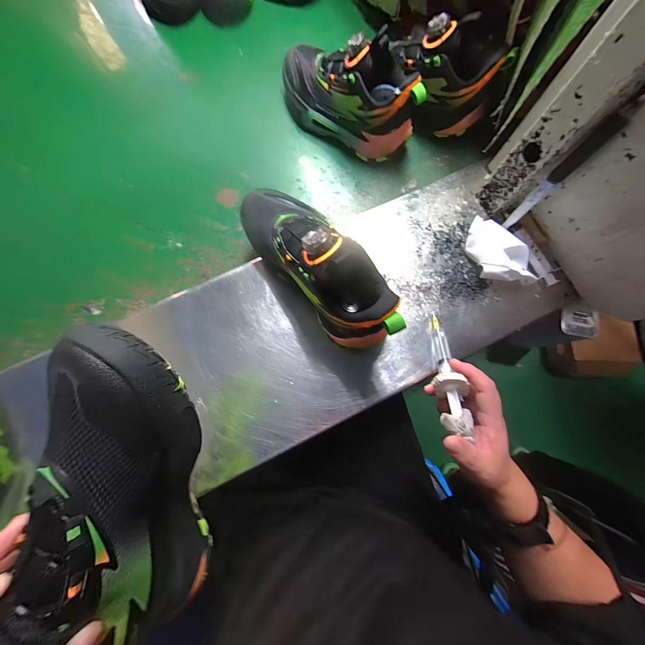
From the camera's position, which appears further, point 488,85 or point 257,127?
point 257,127

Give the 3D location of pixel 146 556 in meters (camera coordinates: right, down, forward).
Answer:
(-0.110, 0.147, 0.178)

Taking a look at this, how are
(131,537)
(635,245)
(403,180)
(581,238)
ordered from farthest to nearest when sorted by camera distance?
(403,180), (581,238), (635,245), (131,537)

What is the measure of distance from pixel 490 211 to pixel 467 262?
86 mm

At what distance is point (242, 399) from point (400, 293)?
0.795 feet

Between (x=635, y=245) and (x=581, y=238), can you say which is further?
(x=581, y=238)

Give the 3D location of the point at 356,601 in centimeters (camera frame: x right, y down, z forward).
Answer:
(3.3, 27.1, 27.5)

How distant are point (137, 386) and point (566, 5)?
0.498m

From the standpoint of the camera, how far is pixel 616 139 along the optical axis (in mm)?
273

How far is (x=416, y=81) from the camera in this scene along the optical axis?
0.348 m

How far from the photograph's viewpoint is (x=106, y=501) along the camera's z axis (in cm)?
15.0

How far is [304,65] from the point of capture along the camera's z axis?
41.8 cm

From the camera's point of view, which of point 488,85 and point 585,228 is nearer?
point 585,228

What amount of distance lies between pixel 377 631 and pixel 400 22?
2.717 ft

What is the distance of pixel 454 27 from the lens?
357 mm

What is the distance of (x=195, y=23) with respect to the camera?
0.528 metres

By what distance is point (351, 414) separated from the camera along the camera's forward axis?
1.115 feet

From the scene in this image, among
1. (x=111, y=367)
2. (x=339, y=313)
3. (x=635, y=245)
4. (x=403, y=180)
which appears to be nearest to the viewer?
(x=111, y=367)

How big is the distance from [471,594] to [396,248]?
42.3cm

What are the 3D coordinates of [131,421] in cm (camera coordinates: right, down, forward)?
(-10.0, 5.2, 14.9)

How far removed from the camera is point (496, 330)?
0.370 metres

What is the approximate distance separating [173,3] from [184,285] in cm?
51.5

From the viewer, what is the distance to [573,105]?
25.8 centimetres
